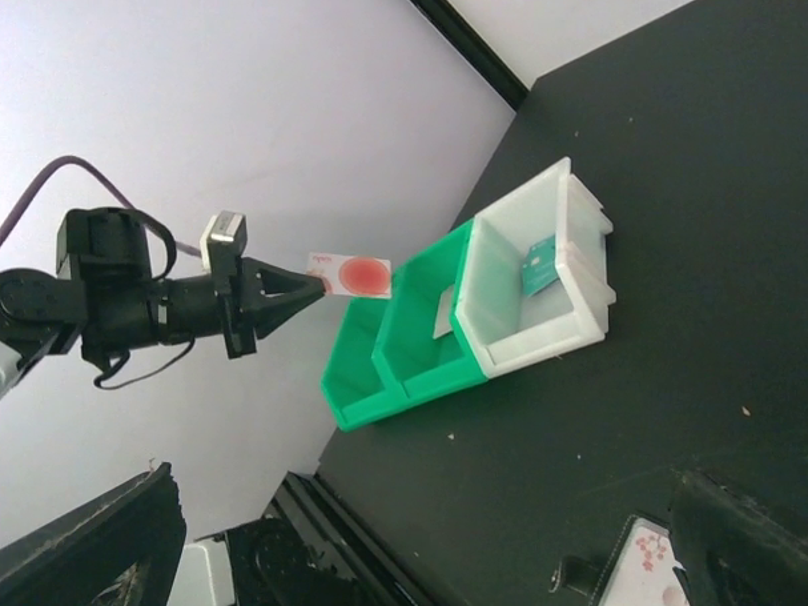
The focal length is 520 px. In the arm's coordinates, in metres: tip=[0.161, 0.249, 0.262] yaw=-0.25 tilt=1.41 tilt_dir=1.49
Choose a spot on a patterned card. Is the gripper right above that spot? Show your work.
Patterned card: pixel (643, 602)
Going straight down, the gripper lands: below the image
Error right in the image ~ -0.078 m
Error up in the image ~ 0.074 m
Image right, in the arm's axes = (cos(yaw), sin(yaw)) = (cos(-0.25), sin(-0.25)) = (0.969, -0.247)
Image up, in the arm's axes = (-sin(yaw), cos(yaw)) = (0.247, 0.969)
Move = error right * image right + error up * image up = -0.078 * (0.969, -0.247) + 0.074 * (0.247, 0.969) = (-0.057, 0.091) m
Goal = tip + move = (0.161, 0.249) + (-0.057, 0.091) = (0.104, 0.340) m
Distance to move = sqrt((-0.057)**2 + 0.091**2) = 0.107 m
Lined up (within 0.02 m)? 0.107 >= 0.02, so no
